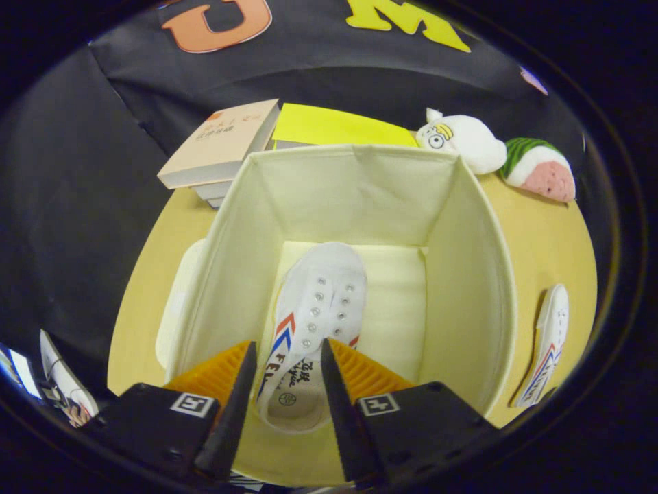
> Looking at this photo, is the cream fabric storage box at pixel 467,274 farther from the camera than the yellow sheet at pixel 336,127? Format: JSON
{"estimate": false}
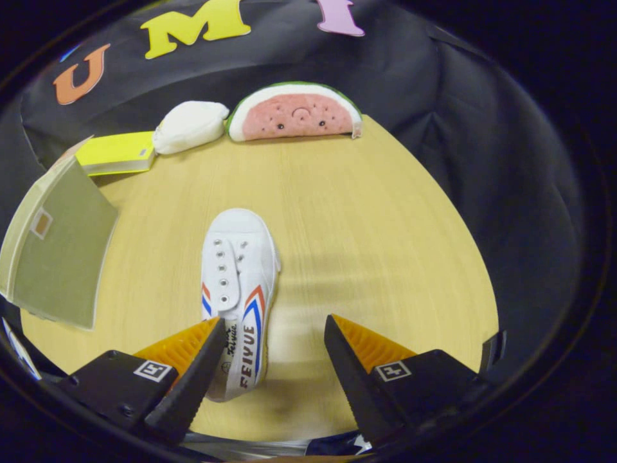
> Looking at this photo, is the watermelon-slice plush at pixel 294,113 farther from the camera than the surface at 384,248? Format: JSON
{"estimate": true}
